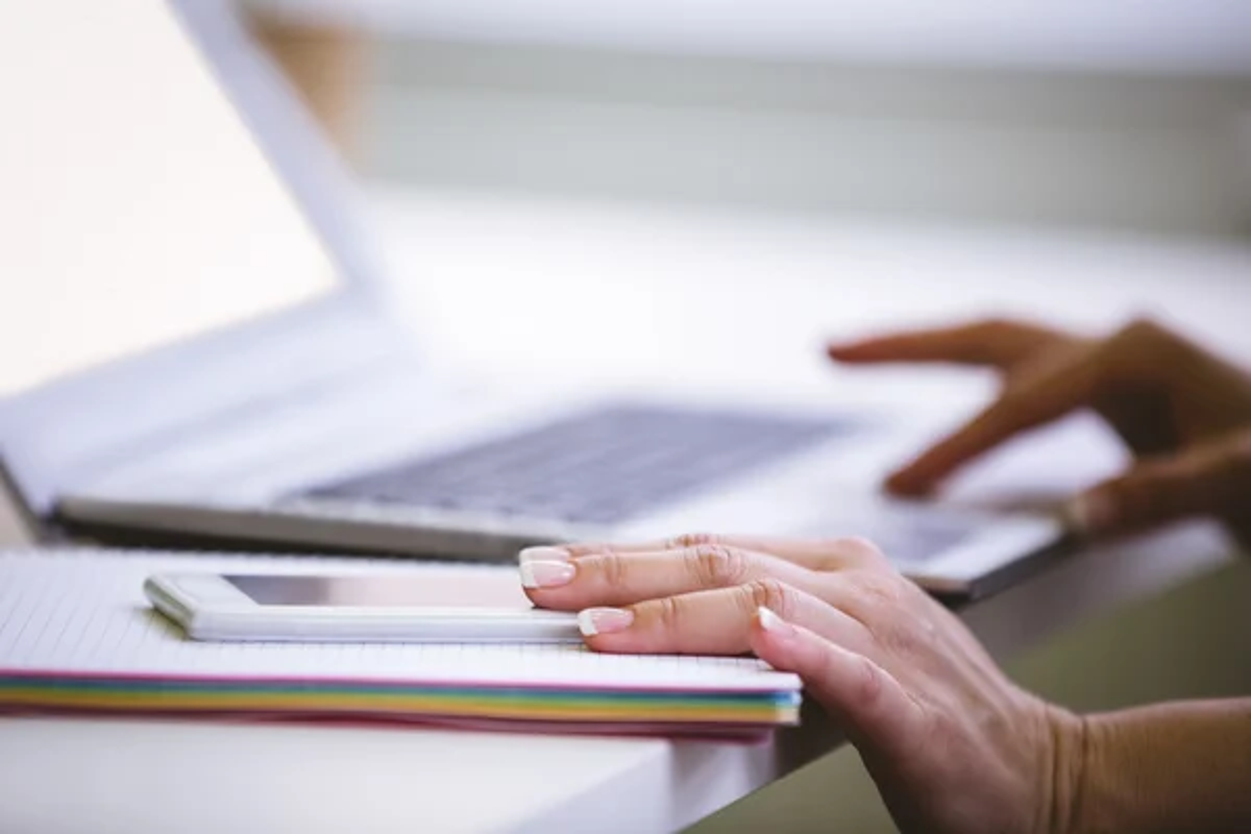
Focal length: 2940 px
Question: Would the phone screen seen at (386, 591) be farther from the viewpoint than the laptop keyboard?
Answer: no

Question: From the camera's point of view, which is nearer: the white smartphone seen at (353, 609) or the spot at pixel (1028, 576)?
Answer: the white smartphone seen at (353, 609)

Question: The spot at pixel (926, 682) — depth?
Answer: 78 cm

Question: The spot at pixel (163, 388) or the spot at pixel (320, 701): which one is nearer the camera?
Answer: the spot at pixel (320, 701)

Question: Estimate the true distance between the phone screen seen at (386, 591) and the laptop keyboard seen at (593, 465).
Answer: 24 cm

